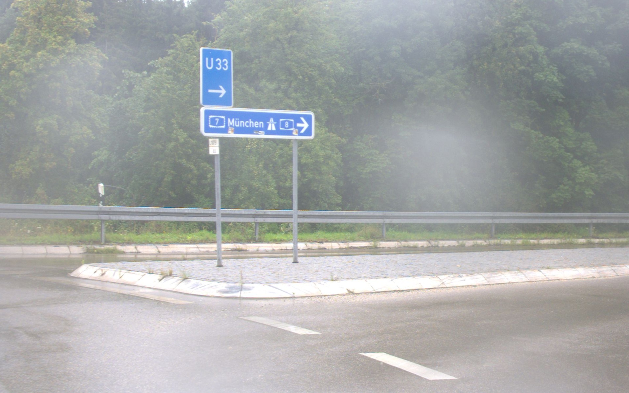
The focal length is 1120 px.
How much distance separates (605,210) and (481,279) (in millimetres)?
23348

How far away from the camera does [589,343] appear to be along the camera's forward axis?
1151 cm

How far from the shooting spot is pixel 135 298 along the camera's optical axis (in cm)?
1752

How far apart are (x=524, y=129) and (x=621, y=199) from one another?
449 centimetres

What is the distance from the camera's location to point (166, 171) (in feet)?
58.1

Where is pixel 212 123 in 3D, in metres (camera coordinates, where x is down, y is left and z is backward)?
(-1.07, 1.56, -17.51)

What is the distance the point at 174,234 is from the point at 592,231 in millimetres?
19771

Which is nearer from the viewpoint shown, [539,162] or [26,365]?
[26,365]

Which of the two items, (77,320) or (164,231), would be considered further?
(164,231)

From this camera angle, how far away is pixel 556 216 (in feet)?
108

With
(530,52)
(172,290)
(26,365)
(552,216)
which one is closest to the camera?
(26,365)

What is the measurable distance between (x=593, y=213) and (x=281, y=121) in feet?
59.0

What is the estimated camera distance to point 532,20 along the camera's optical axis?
123ft

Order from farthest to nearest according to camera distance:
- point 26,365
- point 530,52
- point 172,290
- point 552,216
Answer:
1. point 530,52
2. point 552,216
3. point 172,290
4. point 26,365

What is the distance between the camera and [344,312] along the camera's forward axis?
18.3 meters

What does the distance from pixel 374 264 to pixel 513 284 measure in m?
2.31

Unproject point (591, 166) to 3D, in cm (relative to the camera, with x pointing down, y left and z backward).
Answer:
(-88, -939, -3773)

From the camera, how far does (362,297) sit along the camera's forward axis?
15396 millimetres

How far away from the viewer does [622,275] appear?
1973 cm

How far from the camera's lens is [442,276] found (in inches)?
691

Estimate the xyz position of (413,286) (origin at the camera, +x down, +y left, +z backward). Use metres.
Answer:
(1.37, -1.48, -16.44)

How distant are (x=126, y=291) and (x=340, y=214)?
3.60 metres
